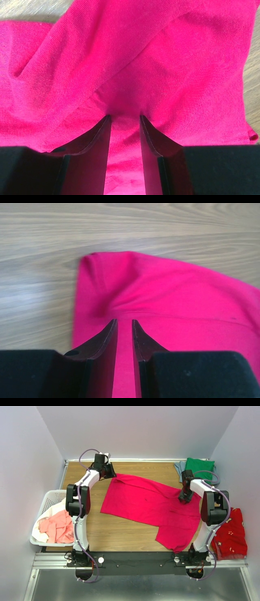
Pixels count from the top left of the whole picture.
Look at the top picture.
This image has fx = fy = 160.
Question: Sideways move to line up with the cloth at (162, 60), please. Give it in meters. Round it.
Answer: 0.03 meters right

